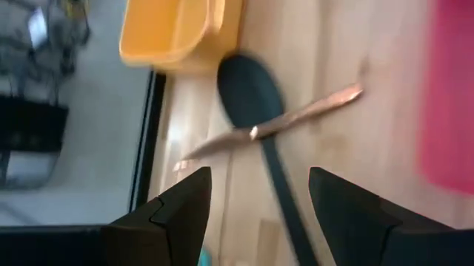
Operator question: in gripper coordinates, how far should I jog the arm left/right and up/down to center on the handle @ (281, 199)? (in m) right by 0.029 m; down by 0.078 m
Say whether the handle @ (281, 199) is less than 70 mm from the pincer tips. no
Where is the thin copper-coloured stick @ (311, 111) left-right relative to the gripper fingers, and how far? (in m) right by 0.063 m
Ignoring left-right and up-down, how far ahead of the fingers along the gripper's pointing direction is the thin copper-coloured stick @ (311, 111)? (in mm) 140 mm
